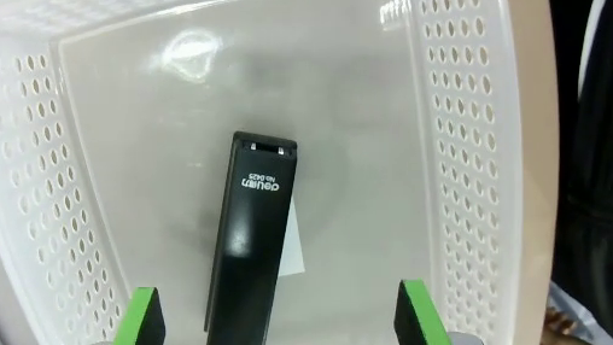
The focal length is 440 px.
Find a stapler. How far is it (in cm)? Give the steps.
Location: (250, 256)
Endpoints: (215, 252), (278, 262)
Size in the image = √((278 − 215)² + (262 − 252)²) = 64 px
Real size ≈ 2.9 cm
Depth = focal length × real size ÷ size in the image = 440 × 2.9 ÷ 64 = 19.9 cm
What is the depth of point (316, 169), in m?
0.231
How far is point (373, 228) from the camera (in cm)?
24.1
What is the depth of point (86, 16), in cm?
18.5
